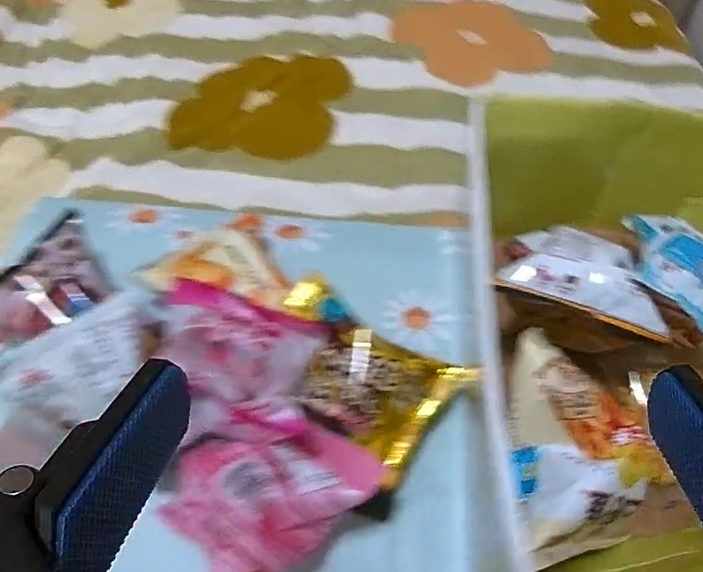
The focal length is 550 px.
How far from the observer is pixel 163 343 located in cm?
26.9

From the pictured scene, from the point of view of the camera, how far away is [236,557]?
24.0 centimetres

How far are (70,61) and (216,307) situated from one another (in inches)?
31.80

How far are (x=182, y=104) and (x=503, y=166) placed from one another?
0.585 meters

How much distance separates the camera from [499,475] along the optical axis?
0.212 meters

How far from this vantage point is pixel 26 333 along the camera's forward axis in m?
0.319

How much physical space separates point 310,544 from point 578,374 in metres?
0.166

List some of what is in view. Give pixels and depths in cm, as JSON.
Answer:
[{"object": "gold packet", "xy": [378, 387], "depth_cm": 31.2}, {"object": "silvery white packet", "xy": [68, 351], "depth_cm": 25.7}, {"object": "striped flower blanket", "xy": [245, 59], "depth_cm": 84.8}, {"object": "pink packet", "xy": [263, 467], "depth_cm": 26.1}]

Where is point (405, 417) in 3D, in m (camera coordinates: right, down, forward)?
(0.031, 0.080, 0.323)

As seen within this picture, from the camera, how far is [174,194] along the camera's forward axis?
2.210 feet

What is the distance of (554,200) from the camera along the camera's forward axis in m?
0.392

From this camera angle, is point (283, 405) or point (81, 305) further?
point (81, 305)

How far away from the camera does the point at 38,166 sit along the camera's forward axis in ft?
2.314

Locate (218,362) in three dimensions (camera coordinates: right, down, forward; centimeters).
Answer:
(-6.8, 4.0, 27.1)

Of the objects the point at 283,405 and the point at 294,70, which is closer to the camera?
the point at 283,405

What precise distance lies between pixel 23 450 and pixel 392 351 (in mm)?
259

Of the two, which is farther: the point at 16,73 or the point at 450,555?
the point at 16,73

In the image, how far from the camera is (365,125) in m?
0.768
